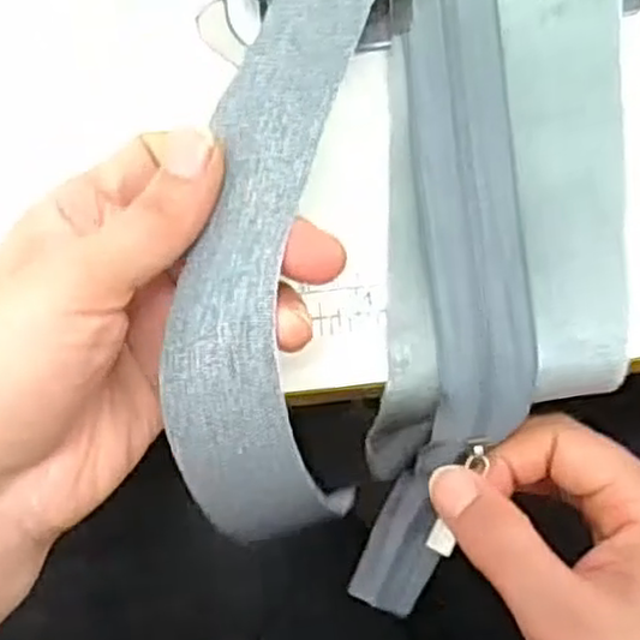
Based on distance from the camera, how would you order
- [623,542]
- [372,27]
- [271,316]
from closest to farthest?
[271,316] < [623,542] < [372,27]

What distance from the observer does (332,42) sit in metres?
0.26

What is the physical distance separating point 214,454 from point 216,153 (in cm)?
8.3

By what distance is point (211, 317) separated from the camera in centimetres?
22.0

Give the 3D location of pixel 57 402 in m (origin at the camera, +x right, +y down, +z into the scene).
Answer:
(-0.065, 0.021, 0.203)

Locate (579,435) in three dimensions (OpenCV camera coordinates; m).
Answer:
(0.088, 0.040, 0.290)

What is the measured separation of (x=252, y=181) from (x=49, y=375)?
77 mm

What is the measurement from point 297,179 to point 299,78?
0.04 meters

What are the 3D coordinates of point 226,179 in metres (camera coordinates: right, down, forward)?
(-0.026, -0.038, 0.237)

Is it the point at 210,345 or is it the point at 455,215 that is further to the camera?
the point at 455,215

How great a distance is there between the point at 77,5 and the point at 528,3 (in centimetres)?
17.7

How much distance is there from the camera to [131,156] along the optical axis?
25.9 centimetres

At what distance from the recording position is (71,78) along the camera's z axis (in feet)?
1.17

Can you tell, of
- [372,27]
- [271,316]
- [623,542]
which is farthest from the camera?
[372,27]

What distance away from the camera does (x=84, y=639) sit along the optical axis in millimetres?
422

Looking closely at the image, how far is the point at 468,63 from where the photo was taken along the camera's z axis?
29.7cm

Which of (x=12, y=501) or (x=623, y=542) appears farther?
(x=623, y=542)

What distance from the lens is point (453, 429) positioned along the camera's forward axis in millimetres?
288

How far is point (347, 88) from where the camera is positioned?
1.010 feet

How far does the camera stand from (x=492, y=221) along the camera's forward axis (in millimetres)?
286

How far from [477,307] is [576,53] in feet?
0.30

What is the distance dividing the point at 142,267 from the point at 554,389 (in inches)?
5.76

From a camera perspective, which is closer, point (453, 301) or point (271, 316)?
point (271, 316)
